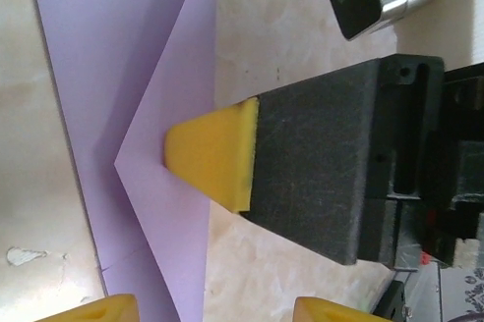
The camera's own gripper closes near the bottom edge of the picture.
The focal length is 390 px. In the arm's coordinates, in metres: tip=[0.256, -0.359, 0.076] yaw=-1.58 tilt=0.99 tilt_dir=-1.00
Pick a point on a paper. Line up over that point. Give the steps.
Paper: at (108, 16)
Where the gripper would land: (76, 276)
Error right in the picture ≈ 0.010 m
Error up in the picture ≈ 0.093 m
Picture right, in the arm's axes = (cos(yaw), sin(yaw)) = (cos(-1.58), sin(-1.58)) = (-0.009, -1.000)
Picture up, in the arm's axes = (-sin(yaw), cos(yaw)) = (1.000, -0.009)
Move = error right × picture right + error up × picture up = 0.010 × (-0.009, -1.000) + 0.093 × (1.000, -0.009) = (0.093, -0.011) m
Goal = tip + move = (0.256, -0.359) + (0.093, -0.011) = (0.349, -0.370) m
Distance to move = √(0.093² + (-0.011)²) = 0.094 m
Lined up before moving (within 0.02 m)? 0.094 ≥ 0.02, so no
